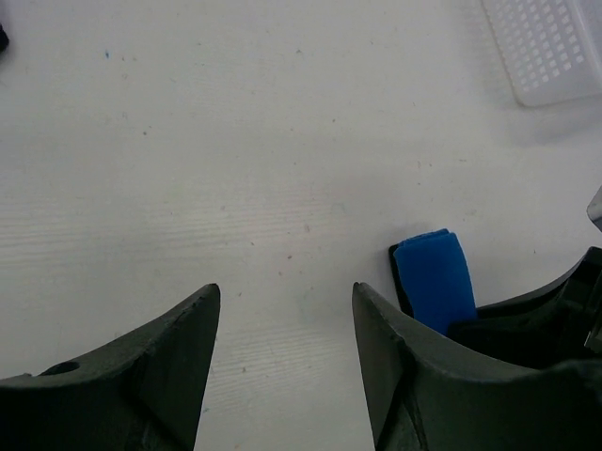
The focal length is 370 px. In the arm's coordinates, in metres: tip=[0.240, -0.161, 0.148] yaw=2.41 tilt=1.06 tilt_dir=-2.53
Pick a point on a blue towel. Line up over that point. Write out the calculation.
Blue towel: pixel (429, 258)
Spot straight below the gripper: (223, 291)
Error right in the image ≈ 0.155 m
Error up in the image ≈ 0.026 m
Image right, in the arm's axes = (cos(yaw), sin(yaw)) = (cos(2.41), sin(2.41)) = (-0.744, 0.668)
Image up, in the arm's axes = (-sin(yaw), cos(yaw)) = (-0.668, -0.744)
Move = error right × image right + error up × image up = 0.155 × (-0.744, 0.668) + 0.026 × (-0.668, -0.744) = (-0.133, 0.084) m
New position = tip + move = (0.240, -0.161) + (-0.133, 0.084) = (0.107, -0.077) m
Distance to move = √((-0.133)² + 0.084²) = 0.157 m
Lined up to begin with (within 0.02 m)? 0.157 ≥ 0.02, so no
